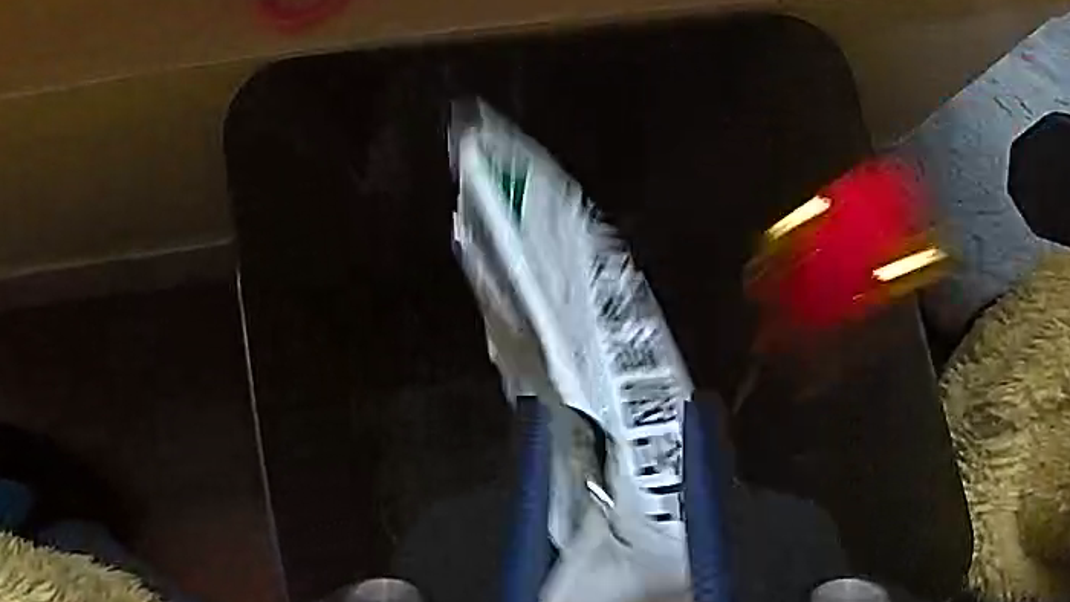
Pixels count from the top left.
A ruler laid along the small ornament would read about 0.047 metres.
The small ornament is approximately 0.029 metres in width.
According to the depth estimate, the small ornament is 0.203 metres from the camera.
